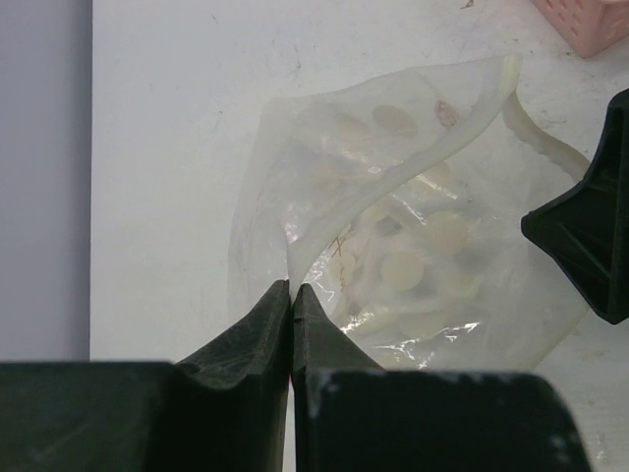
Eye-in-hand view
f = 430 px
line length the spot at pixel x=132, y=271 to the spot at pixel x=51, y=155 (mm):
179
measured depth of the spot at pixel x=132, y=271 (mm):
469
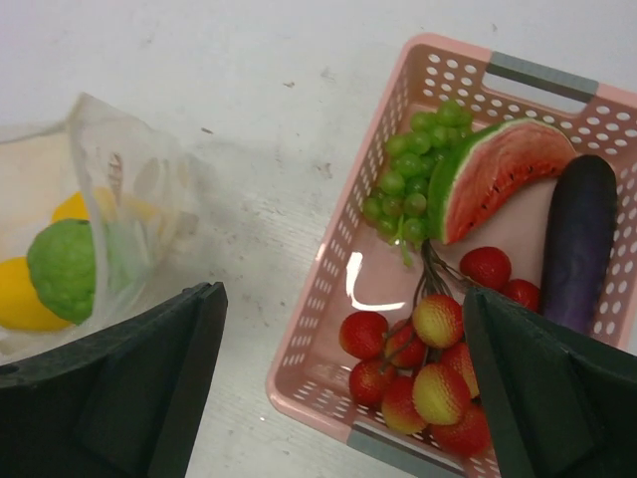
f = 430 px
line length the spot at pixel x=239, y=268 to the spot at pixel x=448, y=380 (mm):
211
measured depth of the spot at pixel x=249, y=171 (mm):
415
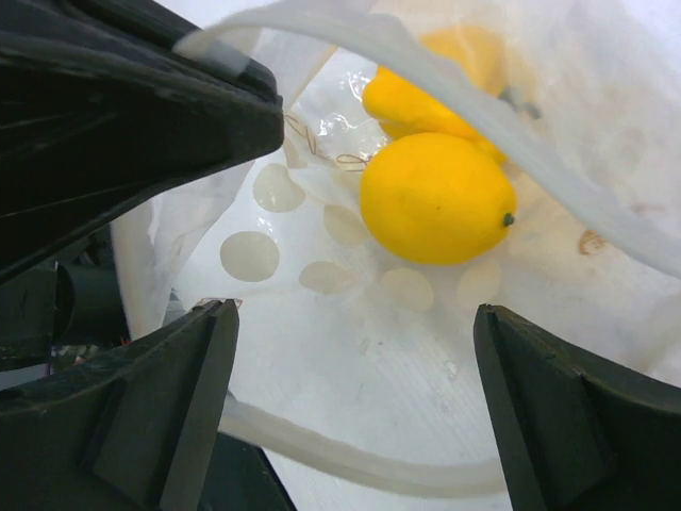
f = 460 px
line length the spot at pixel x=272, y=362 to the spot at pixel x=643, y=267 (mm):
244
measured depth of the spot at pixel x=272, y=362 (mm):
337
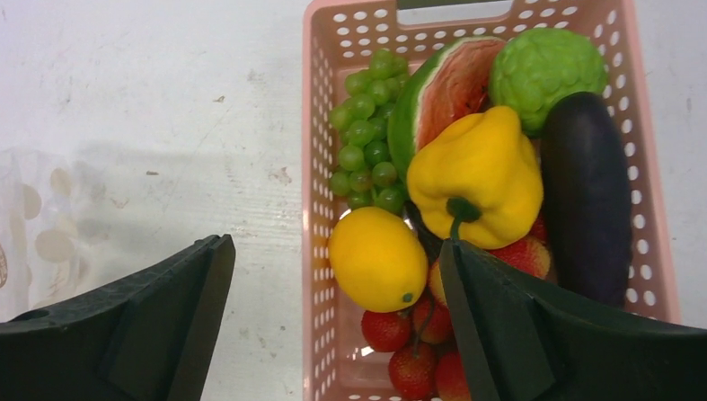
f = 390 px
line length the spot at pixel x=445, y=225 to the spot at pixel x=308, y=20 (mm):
167
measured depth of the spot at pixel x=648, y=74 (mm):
317
